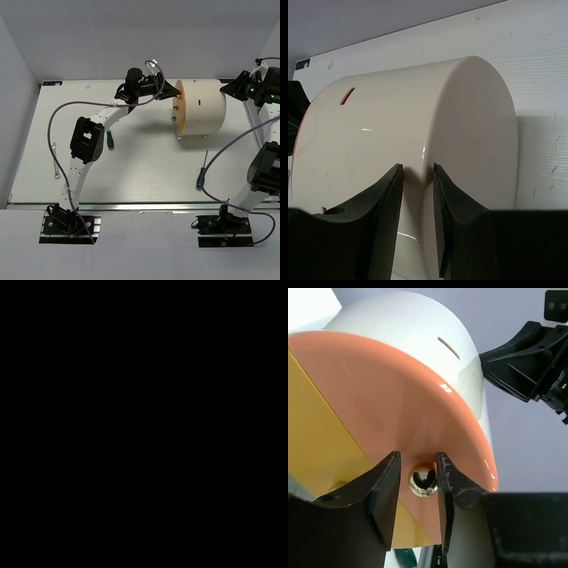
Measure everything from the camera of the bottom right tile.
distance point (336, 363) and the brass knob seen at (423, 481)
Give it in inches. approximately 3.5 inches
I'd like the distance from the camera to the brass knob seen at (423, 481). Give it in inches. approximately 6.0 inches
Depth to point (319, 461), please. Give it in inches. approximately 6.7 inches
